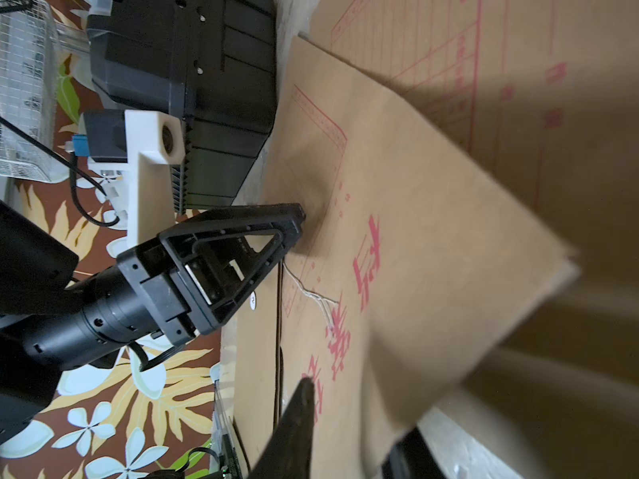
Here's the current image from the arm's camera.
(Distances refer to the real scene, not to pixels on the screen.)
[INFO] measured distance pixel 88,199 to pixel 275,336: 0.600 m
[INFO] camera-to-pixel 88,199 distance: 0.637 m
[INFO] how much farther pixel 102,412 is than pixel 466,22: 0.549 m
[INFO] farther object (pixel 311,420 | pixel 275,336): Pixel 275,336
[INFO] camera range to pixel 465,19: 0.087 m
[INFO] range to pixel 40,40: 0.477 m
